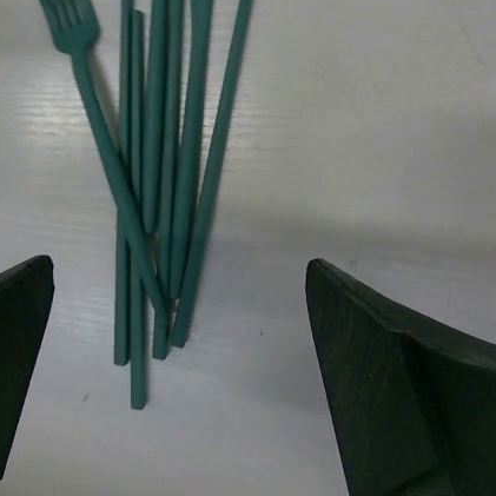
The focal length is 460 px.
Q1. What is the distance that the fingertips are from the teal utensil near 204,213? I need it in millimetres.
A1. The teal utensil near 204,213 lies roughly 63 mm from the fingertips.

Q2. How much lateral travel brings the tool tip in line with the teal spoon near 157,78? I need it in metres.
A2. For the fingers to line up with the teal spoon near 157,78, the hand should shift 0.012 m to the left.

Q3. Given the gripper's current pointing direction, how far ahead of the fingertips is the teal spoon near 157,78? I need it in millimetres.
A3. The fingertips would draw level with the teal spoon near 157,78 after a forward move of 95 mm.

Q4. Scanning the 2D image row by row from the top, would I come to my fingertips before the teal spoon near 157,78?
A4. No.

